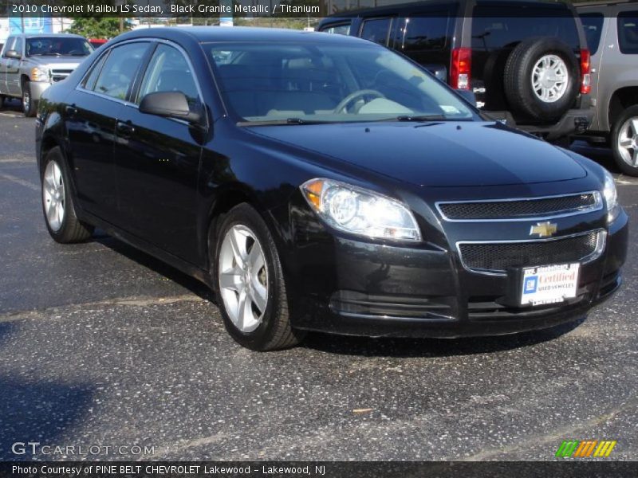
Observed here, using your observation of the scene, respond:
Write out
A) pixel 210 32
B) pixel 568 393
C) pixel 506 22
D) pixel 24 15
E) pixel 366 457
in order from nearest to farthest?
pixel 366 457 → pixel 568 393 → pixel 210 32 → pixel 506 22 → pixel 24 15

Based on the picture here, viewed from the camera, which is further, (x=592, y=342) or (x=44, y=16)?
(x=44, y=16)

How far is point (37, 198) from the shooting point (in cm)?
943

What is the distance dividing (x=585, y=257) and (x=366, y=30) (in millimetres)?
7512

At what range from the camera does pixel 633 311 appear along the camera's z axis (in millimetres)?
5418

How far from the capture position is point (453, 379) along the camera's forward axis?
14.1 ft

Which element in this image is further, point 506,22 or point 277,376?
point 506,22

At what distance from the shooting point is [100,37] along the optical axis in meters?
45.1

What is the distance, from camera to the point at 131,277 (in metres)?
6.17

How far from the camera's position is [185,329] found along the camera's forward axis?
503 cm

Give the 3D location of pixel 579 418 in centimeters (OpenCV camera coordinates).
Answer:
(105, 73, 388)

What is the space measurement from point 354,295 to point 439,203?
1.77 ft

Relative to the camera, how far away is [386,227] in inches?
162

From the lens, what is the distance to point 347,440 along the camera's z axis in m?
3.64

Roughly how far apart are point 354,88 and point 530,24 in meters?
5.30

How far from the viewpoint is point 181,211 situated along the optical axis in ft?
16.9

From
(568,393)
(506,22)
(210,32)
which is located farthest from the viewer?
(506,22)

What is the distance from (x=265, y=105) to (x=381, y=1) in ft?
41.7

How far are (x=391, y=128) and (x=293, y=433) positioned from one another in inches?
76.9

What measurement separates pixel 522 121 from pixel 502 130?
460 cm

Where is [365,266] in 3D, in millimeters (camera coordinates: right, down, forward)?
(198, 117, 4078)

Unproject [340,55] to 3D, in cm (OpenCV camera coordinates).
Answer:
(13, -111, 578)

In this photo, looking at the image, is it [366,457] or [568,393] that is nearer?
[366,457]
